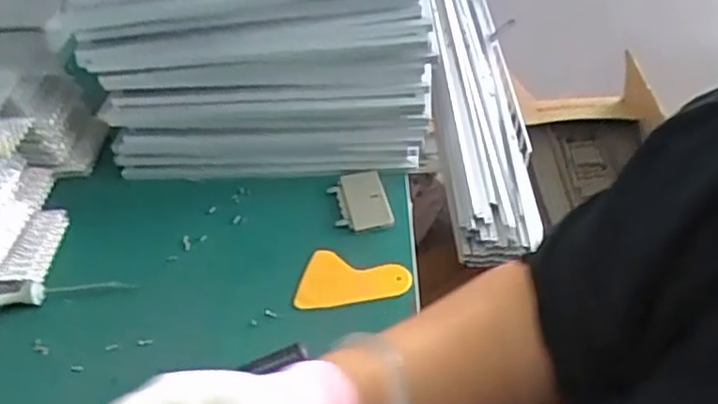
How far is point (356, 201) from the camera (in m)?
0.708
